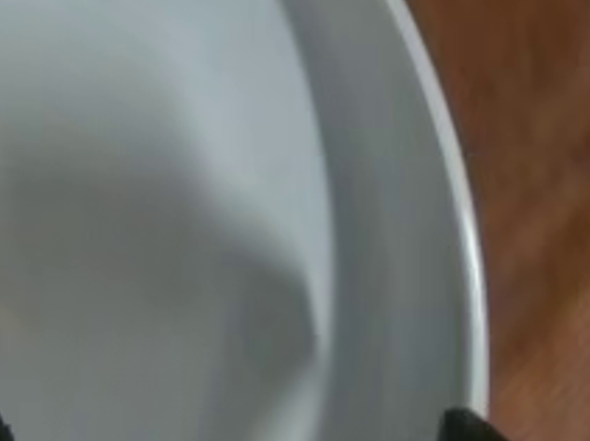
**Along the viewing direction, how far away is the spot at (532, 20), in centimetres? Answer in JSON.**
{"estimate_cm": 11.9}

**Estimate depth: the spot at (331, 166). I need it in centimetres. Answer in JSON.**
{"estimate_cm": 12.4}

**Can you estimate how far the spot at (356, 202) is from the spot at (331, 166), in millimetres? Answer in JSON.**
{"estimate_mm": 6}

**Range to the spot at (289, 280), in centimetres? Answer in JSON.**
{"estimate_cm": 12.9}

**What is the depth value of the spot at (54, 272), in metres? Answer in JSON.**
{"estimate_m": 0.135}

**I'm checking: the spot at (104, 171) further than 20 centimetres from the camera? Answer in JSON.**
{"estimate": false}

